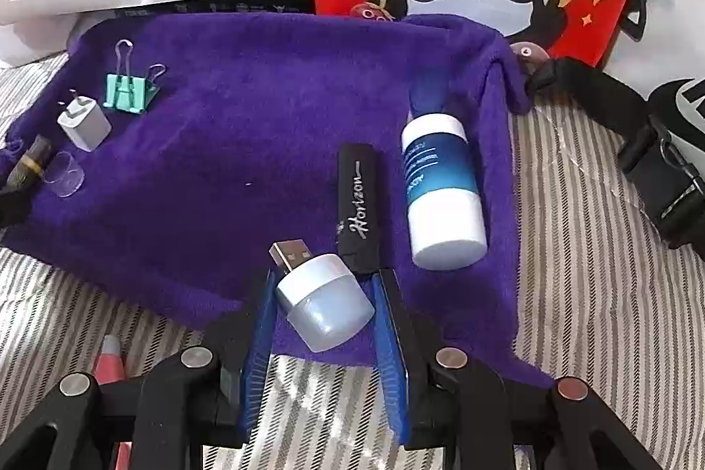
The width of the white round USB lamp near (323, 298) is 2.2 cm.
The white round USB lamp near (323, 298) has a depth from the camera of 10.4 cm.
